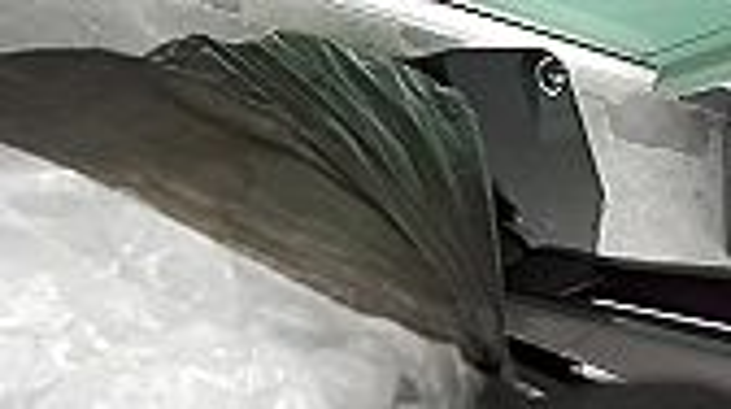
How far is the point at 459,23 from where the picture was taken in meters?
0.89

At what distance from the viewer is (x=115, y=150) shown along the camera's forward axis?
126 millimetres

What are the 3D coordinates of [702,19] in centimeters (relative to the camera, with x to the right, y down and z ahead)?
(94.9, -52.1, 111.0)

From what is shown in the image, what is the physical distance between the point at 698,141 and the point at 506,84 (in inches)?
44.15

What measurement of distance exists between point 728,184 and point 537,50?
1239 millimetres

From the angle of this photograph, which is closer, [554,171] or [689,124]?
[554,171]

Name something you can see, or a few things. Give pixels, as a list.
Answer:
- trash bag [328, 184]

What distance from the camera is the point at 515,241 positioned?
0.53 metres

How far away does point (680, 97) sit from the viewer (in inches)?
49.69

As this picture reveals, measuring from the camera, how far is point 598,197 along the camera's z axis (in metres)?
0.60

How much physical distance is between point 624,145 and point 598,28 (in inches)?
15.41

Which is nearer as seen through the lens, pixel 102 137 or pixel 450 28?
pixel 102 137

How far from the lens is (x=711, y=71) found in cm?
124.3

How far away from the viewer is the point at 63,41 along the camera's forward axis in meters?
0.62

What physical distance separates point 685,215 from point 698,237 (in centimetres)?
8.6

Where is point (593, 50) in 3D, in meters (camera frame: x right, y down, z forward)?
(0.725, -0.491, 1.252)

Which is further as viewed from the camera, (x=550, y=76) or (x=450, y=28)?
(x=450, y=28)

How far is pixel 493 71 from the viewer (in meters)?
0.54
